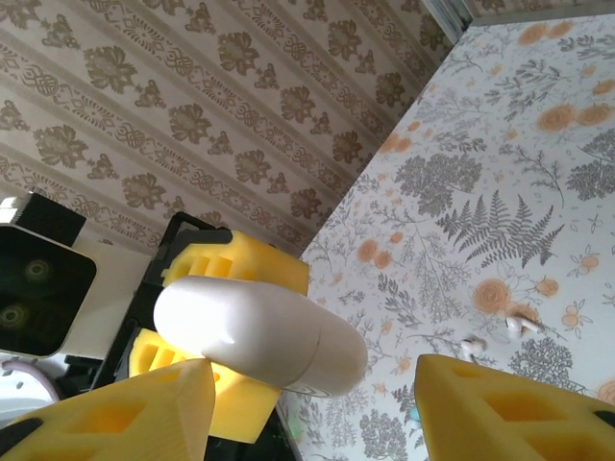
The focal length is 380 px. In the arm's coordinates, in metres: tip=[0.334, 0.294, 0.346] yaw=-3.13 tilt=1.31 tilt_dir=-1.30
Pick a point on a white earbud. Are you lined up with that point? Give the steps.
White earbud: at (515, 324)
Going straight down, the gripper lands at: (315, 373)
Offset right in the picture ≈ -0.026 m, after correcting for the viewing angle (in raw pixels, the point is right of the landing spot)
Offset up in the picture ≈ 0.152 m
Picture right, in the arm's axes = (cos(yaw), sin(yaw)) = (cos(-3.13), sin(-3.13)) = (-1.000, -0.012)
Picture up, in the arm's axes = (-sin(yaw), cos(yaw)) = (0.012, -1.000)
Move = offset right × picture right + offset up × picture up = -0.026 × (-1.000, -0.012) + 0.152 × (0.012, -1.000) = (0.028, -0.152) m
Goal = tip + move = (0.334, 0.294) + (0.028, -0.152) = (0.362, 0.142) m
Distance to move = √(0.028² + (-0.152)²) = 0.155 m
Lined up (within 0.02 m)? 0.155 ≥ 0.02, so no
